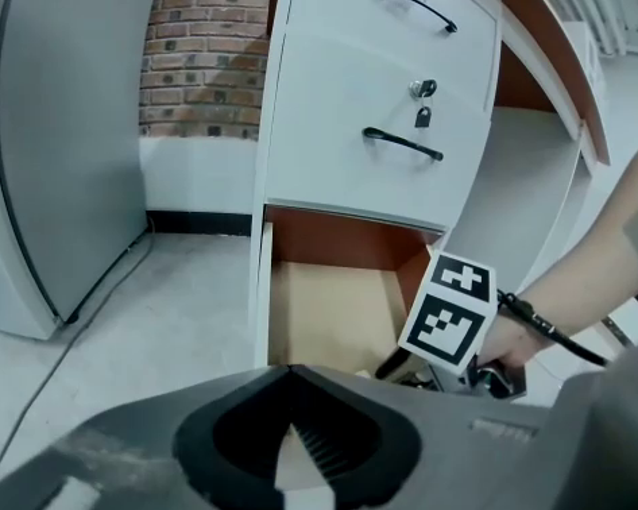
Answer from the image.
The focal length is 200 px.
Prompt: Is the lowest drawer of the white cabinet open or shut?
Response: Open

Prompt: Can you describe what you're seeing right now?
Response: I see a white cabinet with black handles and its bottom drawer pulled out, a person's arm holding a device with a black-and-white marker cube on the right, and my gripper in front.

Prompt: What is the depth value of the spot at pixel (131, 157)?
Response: 42.0 cm

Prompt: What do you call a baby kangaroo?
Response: A joey

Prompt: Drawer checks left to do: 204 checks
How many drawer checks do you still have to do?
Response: 204 checks

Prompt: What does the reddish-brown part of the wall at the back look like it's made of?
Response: Brick

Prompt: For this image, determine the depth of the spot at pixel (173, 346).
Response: 29.7 cm

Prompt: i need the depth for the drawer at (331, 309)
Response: 33.2 cm

